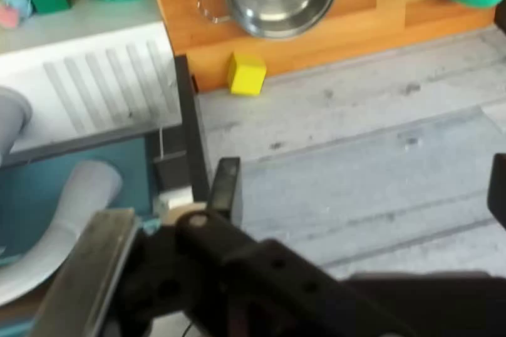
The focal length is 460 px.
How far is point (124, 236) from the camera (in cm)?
10.5
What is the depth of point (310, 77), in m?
0.465
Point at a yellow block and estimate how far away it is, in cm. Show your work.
Pixel: (247, 64)
Endpoints: (243, 94), (249, 54)
Apparent size = sqrt((249 - 243)^2 + (94 - 54)^2) = 40 px
Physical size: about 4.0 cm
Distance from the camera = focal length * physical size / apparent size = 460 * 4.0 / 40 = 46.0 cm
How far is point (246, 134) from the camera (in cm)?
40.8
